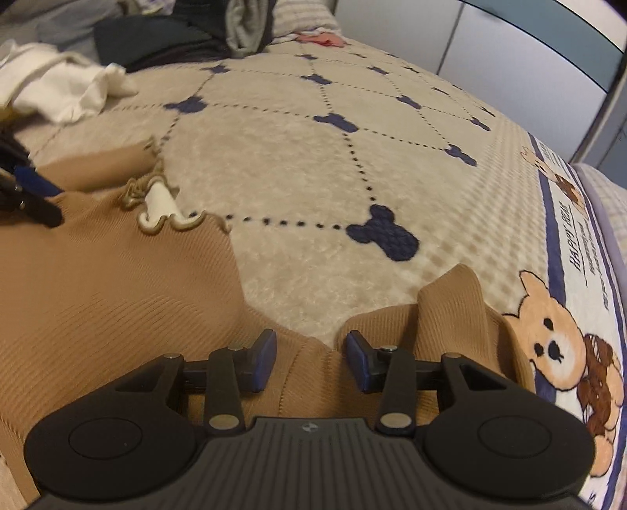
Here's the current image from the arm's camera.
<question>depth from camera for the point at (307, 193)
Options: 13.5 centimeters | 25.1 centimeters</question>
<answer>25.1 centimeters</answer>
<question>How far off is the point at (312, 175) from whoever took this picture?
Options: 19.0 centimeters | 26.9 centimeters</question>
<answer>26.9 centimeters</answer>
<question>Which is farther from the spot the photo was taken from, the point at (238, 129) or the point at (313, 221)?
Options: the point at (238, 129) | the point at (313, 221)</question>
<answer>the point at (238, 129)</answer>
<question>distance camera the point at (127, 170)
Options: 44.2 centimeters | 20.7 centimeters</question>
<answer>20.7 centimeters</answer>
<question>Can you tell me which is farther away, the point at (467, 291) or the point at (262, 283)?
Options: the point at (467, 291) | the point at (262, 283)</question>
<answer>the point at (262, 283)</answer>
